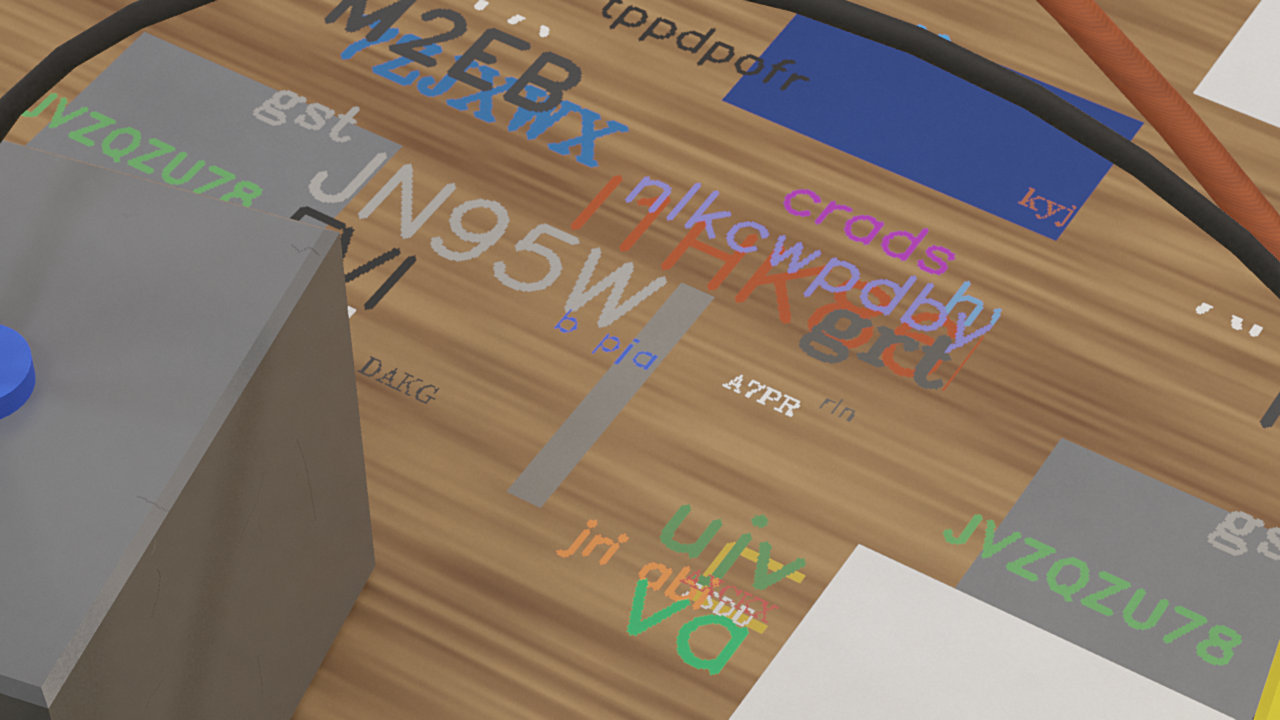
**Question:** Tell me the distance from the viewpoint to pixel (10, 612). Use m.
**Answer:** 0.546 meters

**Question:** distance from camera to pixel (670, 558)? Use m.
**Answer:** 0.676 meters

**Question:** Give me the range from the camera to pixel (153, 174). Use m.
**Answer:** 0.748 meters

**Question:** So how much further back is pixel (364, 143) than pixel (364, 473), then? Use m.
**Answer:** 0.102 meters

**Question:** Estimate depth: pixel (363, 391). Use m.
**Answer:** 0.705 meters

